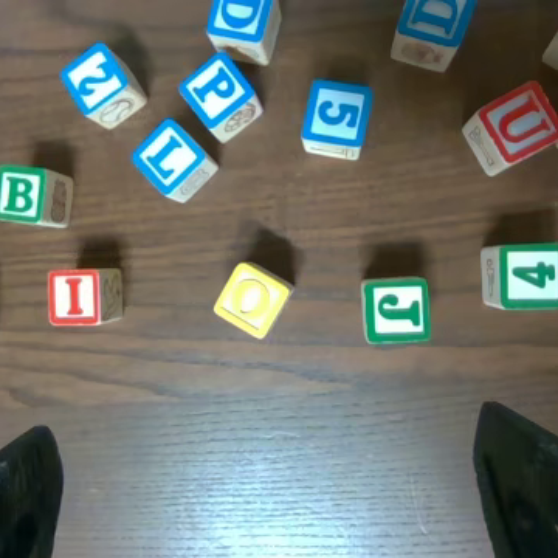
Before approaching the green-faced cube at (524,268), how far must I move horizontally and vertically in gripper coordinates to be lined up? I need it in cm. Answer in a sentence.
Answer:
The in-plane displacement from the gripper axis to the green-faced cube at (524,268) amounts to 12.6cm to the right and 2.2cm down.
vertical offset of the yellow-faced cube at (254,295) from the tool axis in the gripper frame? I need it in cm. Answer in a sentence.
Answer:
In the gripper frame, the vertical correction needed to align with the yellow-faced cube at (254,295) is 4.3cm down.
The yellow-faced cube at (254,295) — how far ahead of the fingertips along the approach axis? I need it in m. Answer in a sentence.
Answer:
The remaining forward travel before the fingers are even with the yellow-faced cube at (254,295) is 0.155m.
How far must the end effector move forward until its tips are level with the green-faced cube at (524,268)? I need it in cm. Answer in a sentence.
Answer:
Only counting the approach direction, the green-faced cube at (524,268) is forward of the fingertip plane by 14.2cm.
